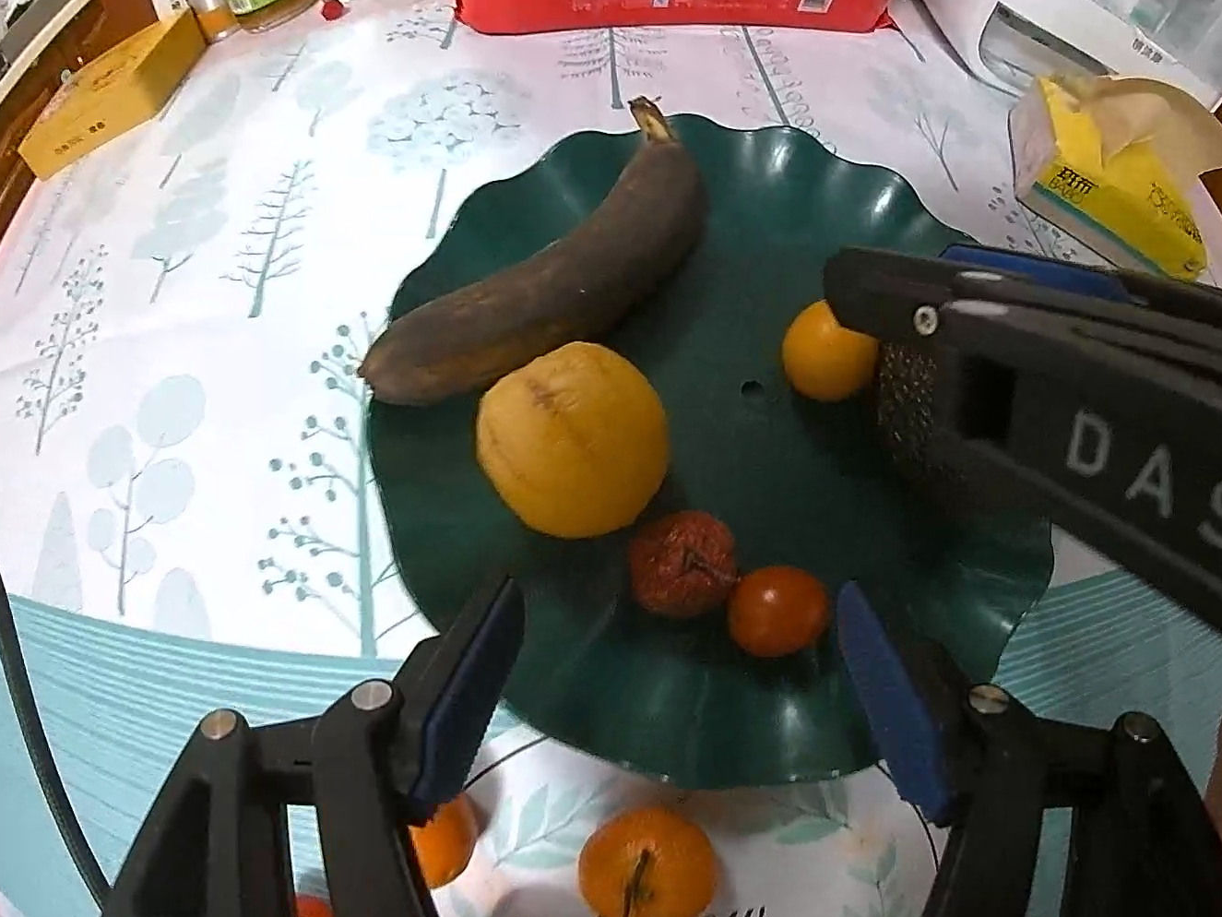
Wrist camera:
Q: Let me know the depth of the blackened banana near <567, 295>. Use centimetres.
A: 16.1 centimetres.
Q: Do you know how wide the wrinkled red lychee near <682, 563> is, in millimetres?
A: Close to 28 millimetres.
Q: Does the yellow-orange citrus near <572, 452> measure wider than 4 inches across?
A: No.
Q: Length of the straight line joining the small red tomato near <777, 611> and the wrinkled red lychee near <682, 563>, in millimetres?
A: It comes to 29 millimetres.
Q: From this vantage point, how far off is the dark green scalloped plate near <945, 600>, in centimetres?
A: About 16.9 centimetres from the camera.
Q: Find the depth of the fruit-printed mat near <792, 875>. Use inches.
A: About 5.6 inches from the camera.
